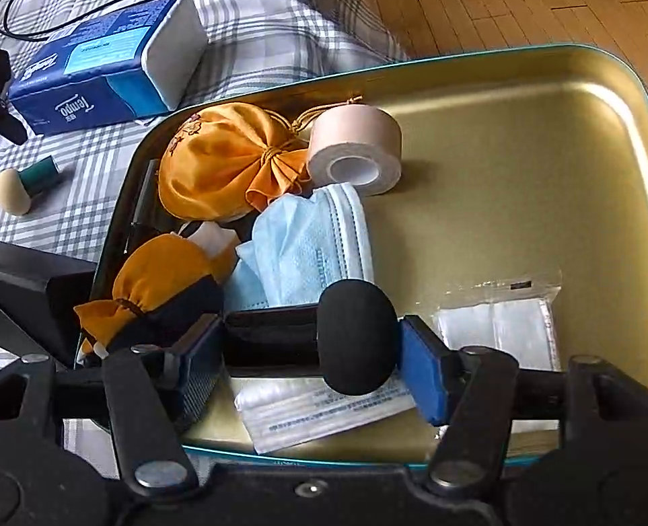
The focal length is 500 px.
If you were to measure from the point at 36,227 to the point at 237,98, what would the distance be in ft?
0.63

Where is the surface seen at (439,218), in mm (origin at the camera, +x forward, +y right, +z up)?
(249, 58, 22)

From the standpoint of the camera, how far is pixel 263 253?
0.749 ft

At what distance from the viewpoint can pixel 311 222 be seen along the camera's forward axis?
222 mm

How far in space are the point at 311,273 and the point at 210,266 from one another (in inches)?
2.18

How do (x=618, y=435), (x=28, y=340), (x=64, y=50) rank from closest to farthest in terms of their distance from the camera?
(x=618, y=435) → (x=28, y=340) → (x=64, y=50)

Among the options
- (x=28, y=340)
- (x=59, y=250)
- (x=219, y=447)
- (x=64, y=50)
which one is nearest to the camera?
(x=219, y=447)

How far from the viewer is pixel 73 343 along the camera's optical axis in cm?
24.6

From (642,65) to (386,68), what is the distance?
82.3cm

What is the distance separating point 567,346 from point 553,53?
153 mm

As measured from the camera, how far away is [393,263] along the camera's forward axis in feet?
0.81

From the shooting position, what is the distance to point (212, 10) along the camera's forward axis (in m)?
0.42

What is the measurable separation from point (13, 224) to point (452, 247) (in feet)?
1.09

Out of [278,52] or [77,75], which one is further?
[278,52]

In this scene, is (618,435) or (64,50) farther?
(64,50)

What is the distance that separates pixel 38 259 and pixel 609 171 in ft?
1.09

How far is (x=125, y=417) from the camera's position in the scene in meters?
0.07

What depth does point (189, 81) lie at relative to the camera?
37.9 centimetres

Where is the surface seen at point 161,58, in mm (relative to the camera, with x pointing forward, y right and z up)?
(332, -119, 148)

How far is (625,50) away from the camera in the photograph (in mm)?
804

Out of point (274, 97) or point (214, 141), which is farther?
point (274, 97)

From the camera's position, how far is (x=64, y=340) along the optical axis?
24.2 centimetres

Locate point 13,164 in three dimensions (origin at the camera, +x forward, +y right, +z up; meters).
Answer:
(0.393, -0.285, 0.084)
